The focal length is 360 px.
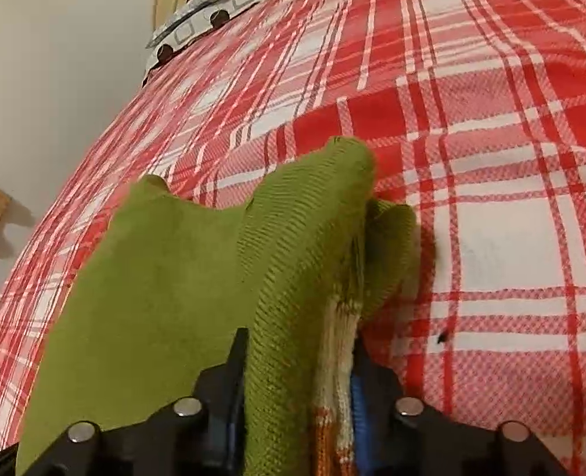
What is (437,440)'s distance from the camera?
61mm

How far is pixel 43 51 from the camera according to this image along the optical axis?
130.5 centimetres

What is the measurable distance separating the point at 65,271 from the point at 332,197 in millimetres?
336

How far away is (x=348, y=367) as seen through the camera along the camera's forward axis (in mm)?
91

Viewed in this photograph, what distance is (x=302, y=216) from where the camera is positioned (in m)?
0.10

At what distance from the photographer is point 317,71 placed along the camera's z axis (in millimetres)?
237

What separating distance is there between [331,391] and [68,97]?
6.316ft

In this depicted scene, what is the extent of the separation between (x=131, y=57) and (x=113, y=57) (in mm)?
121

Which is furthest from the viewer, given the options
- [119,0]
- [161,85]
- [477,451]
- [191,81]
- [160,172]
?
[119,0]

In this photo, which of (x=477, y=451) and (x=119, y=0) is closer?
(x=477, y=451)

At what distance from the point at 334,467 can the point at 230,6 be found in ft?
3.67

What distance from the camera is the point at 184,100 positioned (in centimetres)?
44.6

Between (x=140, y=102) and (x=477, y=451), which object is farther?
(x=140, y=102)

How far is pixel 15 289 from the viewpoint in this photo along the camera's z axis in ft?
1.56

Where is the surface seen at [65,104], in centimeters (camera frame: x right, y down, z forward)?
(-113.0, -67.7, 142.9)

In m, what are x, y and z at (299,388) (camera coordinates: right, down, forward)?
(0.002, 0.037, 0.083)

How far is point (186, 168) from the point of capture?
0.27m

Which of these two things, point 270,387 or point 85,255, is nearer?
point 270,387

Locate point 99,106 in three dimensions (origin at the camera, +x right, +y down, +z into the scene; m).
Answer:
(-1.013, -0.697, 1.587)

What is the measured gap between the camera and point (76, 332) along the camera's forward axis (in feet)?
0.49

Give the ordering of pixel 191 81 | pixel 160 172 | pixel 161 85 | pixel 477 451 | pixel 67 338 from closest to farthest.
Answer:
pixel 477 451, pixel 67 338, pixel 160 172, pixel 191 81, pixel 161 85

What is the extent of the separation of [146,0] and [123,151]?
1242mm

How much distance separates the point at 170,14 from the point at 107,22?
0.44 m
